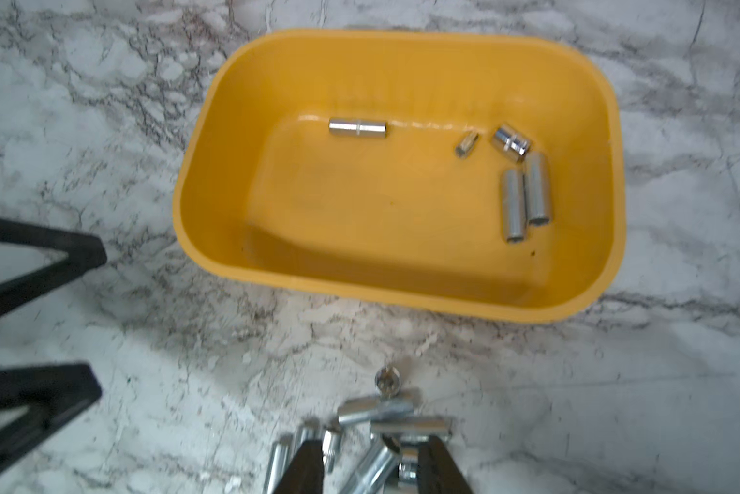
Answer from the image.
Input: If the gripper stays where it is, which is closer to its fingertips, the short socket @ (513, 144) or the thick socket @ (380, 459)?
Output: The thick socket.
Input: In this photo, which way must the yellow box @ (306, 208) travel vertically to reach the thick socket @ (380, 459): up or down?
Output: Down.
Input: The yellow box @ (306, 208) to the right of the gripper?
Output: No.
